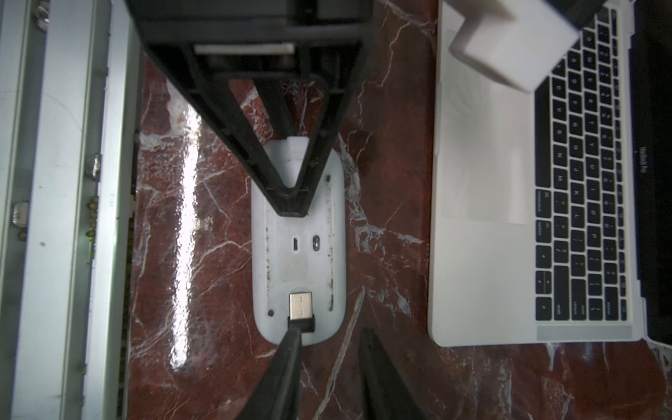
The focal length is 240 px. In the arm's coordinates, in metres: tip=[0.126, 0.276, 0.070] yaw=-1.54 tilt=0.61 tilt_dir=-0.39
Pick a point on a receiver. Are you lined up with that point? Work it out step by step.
Receiver: pixel (294, 307)
Where the gripper would land if lowered vertically: (314, 311)
Gap right in the image ≈ -0.011 m
Gap up in the image ≈ 0.003 m
Image right, in the arm's axes = (cos(yaw), sin(yaw)) = (cos(-1.54), sin(-1.54)) = (0.031, -1.000)
Image up, in the arm's axes = (-sin(yaw), cos(yaw)) = (1.000, 0.031)
Move = gap right · image right + gap up · image up = -0.011 · (0.031, -1.000) + 0.003 · (1.000, 0.031) = (0.003, 0.011) m
Goal = tip + move = (0.126, 0.276) + (0.003, 0.011) = (0.129, 0.287) m
Length of the move = √(0.003² + 0.011²) = 0.011 m
Lined up (within 0.02 m)? 0.011 < 0.02, so yes
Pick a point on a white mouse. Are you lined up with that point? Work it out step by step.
White mouse: pixel (298, 247)
Where the gripper would land if lowered vertically: (314, 311)
Gap right in the image ≈ -0.009 m
Gap up in the image ≈ 0.032 m
Image right, in the arm's axes = (cos(yaw), sin(yaw)) = (cos(-1.54), sin(-1.54)) = (0.031, -1.000)
Image up, in the arm's axes = (-sin(yaw), cos(yaw)) = (1.000, 0.031)
Move = gap right · image right + gap up · image up = -0.009 · (0.031, -1.000) + 0.032 · (1.000, 0.031) = (0.032, 0.010) m
Goal = tip + move = (0.126, 0.276) + (0.032, 0.010) = (0.158, 0.286) m
Length of the move = √(0.032² + 0.010²) = 0.034 m
Lined up (within 0.02 m)? 0.034 ≥ 0.02, so no
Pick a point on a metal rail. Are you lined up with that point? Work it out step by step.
Metal rail: pixel (65, 217)
Where the gripper would land if lowered vertically: (314, 311)
Gap right in the image ≈ -0.132 m
Gap up in the image ≈ 0.047 m
Image right, in the arm's axes = (cos(yaw), sin(yaw)) = (cos(-1.54), sin(-1.54)) = (0.031, -1.000)
Image up, in the arm's axes = (-sin(yaw), cos(yaw)) = (1.000, 0.031)
Move = gap right · image right + gap up · image up = -0.132 · (0.031, -1.000) + 0.047 · (1.000, 0.031) = (0.043, 0.133) m
Goal = tip + move = (0.126, 0.276) + (0.043, 0.133) = (0.169, 0.409) m
Length of the move = √(0.043² + 0.133²) = 0.140 m
Lined up (within 0.02 m)? 0.140 ≥ 0.02, so no
